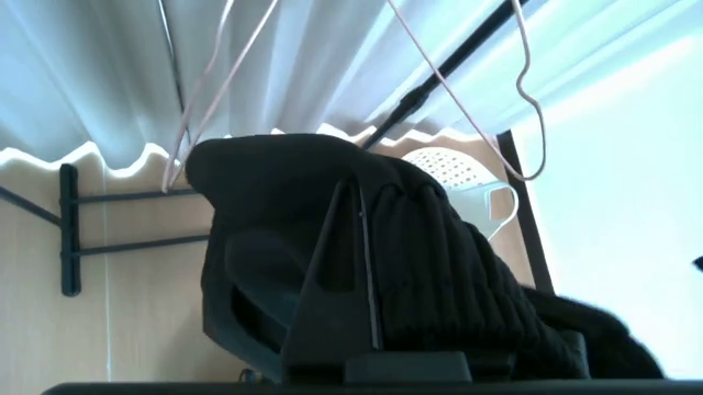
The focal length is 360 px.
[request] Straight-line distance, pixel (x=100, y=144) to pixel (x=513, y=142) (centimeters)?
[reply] roughly 162.2 cm
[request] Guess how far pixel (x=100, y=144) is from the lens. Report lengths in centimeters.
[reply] Estimated at 99.5 cm.
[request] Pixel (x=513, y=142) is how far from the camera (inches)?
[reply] Around 66.7 in.
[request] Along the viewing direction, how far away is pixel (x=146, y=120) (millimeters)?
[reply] Pixel (x=146, y=120) sits about 1023 mm away.
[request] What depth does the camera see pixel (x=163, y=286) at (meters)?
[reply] Depth: 1.124 m.
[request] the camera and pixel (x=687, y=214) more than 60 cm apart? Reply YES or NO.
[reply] YES.
